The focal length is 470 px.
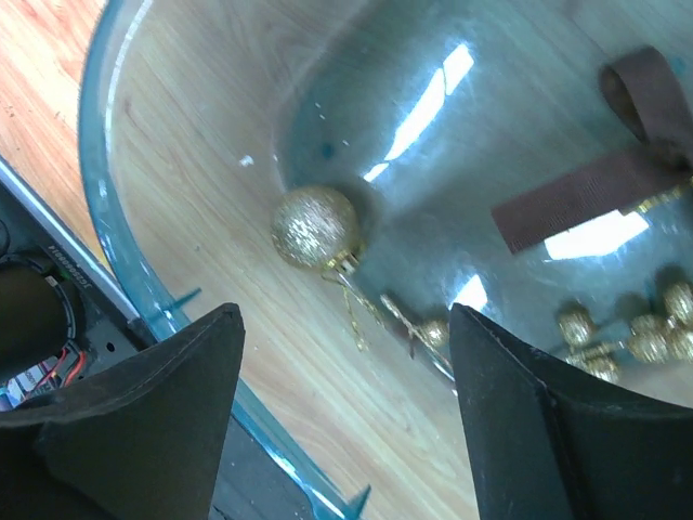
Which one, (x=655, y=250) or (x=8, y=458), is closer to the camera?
(x=8, y=458)

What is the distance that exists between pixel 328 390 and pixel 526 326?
0.356 ft

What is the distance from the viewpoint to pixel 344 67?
198 mm

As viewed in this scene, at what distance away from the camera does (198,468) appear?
0.11m

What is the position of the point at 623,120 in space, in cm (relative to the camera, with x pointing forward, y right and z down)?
(16.1, 9.6, -4.8)

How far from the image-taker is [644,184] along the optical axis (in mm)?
146

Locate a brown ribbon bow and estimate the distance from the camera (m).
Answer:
[649, 173], 0.148 m

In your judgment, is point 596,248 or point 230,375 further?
point 596,248

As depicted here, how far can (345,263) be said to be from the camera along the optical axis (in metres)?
0.21

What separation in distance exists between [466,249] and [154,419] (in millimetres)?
154

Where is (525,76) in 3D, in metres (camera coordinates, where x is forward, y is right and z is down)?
(0.178, 0.069, -0.071)

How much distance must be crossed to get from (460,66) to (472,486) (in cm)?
20.6

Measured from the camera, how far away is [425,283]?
0.710ft

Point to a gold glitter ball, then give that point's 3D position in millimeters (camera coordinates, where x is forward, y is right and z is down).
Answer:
(315,225), at (190, -13, -14)

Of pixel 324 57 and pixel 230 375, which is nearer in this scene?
pixel 230 375

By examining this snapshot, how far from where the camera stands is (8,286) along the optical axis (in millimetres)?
249

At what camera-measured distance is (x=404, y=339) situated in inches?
8.97

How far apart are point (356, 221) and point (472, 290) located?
2.42 inches

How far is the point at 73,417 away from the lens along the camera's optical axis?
0.06 meters
